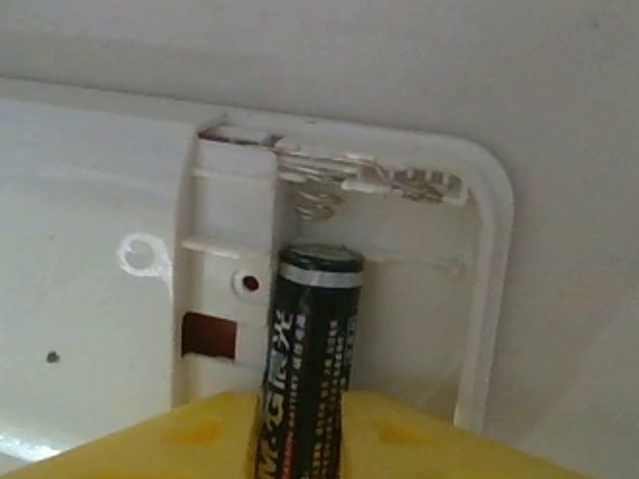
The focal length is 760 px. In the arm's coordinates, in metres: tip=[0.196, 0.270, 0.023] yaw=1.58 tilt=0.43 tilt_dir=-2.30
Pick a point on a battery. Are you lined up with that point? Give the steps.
Battery: at (317, 288)
Spot straight below the gripper: (300, 429)
Gap right in the picture ≈ 0.003 m
Gap up in the picture ≈ 0.020 m
Picture right, in the arm's axes = (cos(yaw), sin(yaw)) = (cos(1.58), sin(1.58)) = (-0.009, 1.000)
Picture up, in the arm's axes = (-sin(yaw), cos(yaw)) = (-1.000, -0.009)
Move = gap right × picture right + gap up × picture up = 0.003 × (-0.009, 1.000) + 0.020 × (-1.000, -0.009) = (-0.020, 0.003) m
Target = tip + move = (0.196, 0.270) + (-0.020, 0.003) = (0.176, 0.273) m
Distance to move = √((-0.020)² + 0.003²) = 0.02022 m
Lined up (within 0.02 m)? 0.02022 ≥ 0.02, so no
